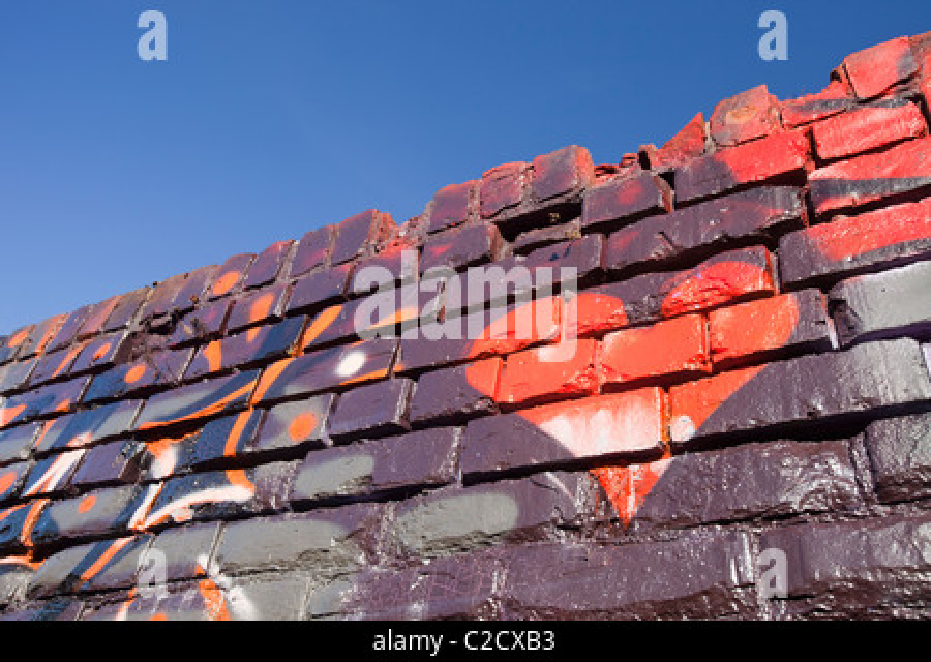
What's the z-distance of the brick near 634,578 from the camera? Tell me briefly. -> The estimated depth of the brick near 634,578 from the camera is 0.854 m.
depth of the red brick near 745,166
Tell me briefly. -> Relative to the camera, the red brick near 745,166 sits at a depth of 1.078 m.
length the brick near 634,578 please
Tell me briefly. -> The actual length of the brick near 634,578 is close to 0.237 m.
